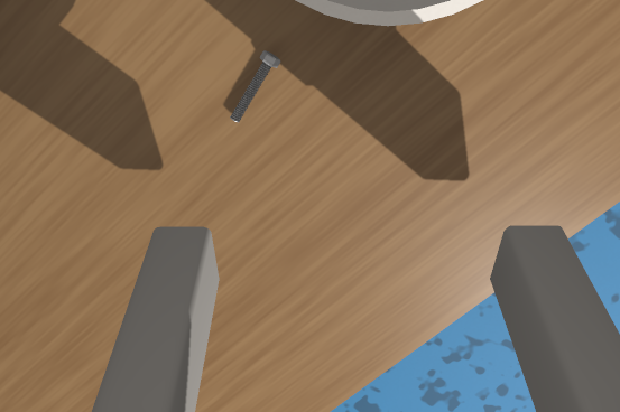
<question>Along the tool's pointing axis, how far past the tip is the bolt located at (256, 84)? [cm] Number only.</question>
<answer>3.4</answer>
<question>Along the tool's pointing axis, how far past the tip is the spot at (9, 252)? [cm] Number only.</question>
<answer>2.2</answer>
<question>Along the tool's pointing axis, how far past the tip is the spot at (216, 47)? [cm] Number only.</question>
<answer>4.1</answer>
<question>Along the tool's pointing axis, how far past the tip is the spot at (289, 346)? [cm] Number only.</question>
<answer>0.8</answer>
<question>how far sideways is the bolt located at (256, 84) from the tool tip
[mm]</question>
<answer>left 26</answer>
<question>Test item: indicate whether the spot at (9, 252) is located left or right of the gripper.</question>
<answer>left</answer>
